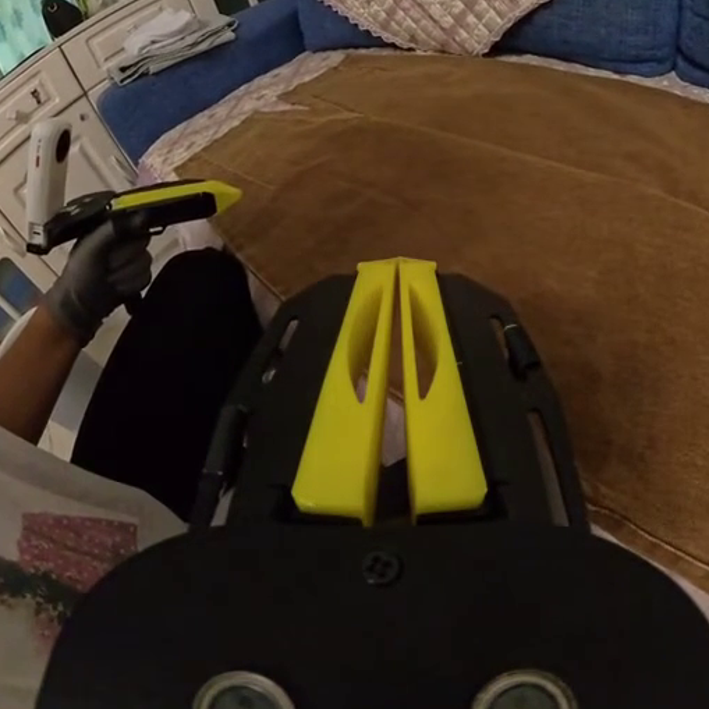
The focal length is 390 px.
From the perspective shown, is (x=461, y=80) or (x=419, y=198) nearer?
(x=419, y=198)

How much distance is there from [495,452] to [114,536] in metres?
0.397

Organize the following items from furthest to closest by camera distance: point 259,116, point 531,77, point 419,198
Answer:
1. point 259,116
2. point 531,77
3. point 419,198

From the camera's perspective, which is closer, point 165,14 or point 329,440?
point 329,440

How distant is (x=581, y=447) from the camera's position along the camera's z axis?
0.241m

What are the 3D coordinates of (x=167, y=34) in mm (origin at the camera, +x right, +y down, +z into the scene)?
(-590, -876, 823)

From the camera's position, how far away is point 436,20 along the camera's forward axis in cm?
60.9

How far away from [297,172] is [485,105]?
0.318 m

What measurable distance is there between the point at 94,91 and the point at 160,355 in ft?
4.297

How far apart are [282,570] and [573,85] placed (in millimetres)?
712

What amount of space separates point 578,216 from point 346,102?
0.549 meters

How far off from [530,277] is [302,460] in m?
0.312

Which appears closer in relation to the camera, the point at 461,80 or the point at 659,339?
the point at 659,339

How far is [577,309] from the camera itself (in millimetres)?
289

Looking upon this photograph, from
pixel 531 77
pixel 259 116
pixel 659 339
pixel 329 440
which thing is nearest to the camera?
pixel 329 440

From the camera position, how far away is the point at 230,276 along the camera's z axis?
509 millimetres

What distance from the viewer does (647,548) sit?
194 mm

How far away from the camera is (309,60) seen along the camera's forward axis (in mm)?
970

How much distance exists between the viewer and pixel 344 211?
1.537ft

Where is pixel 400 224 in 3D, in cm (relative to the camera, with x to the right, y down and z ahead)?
(5.0, -14.4, 41.9)

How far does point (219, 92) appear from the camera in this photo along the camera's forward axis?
99.5 cm

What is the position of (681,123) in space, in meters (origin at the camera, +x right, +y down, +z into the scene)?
(0.441, -0.294, 0.341)

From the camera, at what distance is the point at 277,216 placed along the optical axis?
517mm
